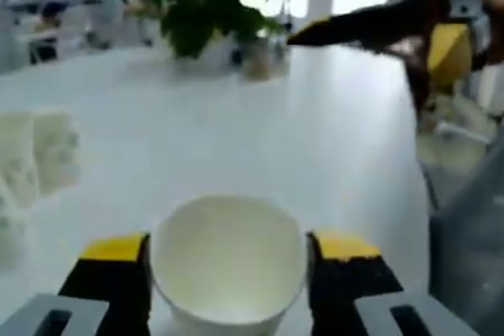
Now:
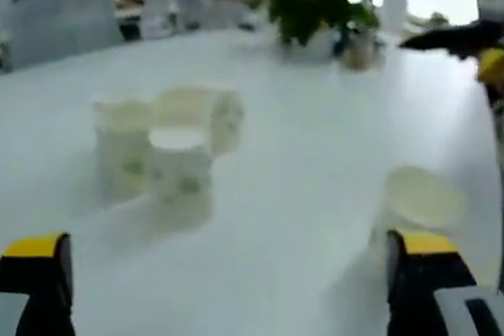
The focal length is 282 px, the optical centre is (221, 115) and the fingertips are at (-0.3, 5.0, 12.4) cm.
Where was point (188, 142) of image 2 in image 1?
out of view
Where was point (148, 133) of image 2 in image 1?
out of view
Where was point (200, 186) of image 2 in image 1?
out of view
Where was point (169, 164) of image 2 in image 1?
out of view
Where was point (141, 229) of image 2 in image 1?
out of view
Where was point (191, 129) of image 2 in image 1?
out of view
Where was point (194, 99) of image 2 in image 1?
[16, 128]
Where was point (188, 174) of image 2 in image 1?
out of view
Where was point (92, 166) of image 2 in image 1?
out of view
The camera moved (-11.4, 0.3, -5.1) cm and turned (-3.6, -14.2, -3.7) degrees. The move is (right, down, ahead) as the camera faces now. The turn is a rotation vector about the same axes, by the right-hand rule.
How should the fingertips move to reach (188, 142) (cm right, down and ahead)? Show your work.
In image 1: out of view, so can't triangulate
Depth ≈ 23.0 cm
Right of the camera = (x - centre x) · depth / focal length = (188 - 221) · 23.0 / 282 = -2.7 cm
Down from the camera = (y - centre y) · depth / focal length = (142 - 115) · 23.0 / 282 = 2.2 cm
Offset = (right, down, depth) - fingertips = (-2.7, 2.2, 23.0) - (-0.3, 5.0, 12.4) = (-2.4, -2.8, 10.6) cm
Between the fingers? no
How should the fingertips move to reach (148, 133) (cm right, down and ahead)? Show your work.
In image 1: out of view, so can't triangulate
Depth ≈ 26.6 cm
Right of the camera ≈ -7.1 cm
Down from the camera ≈ 1.7 cm
Offset = (right, down, depth) - fingertips = (-7.1, 1.7, 26.6) - (-0.3, 5.0, 12.4) = (-6.8, -3.3, 14.2) cm
Between the fingers? no
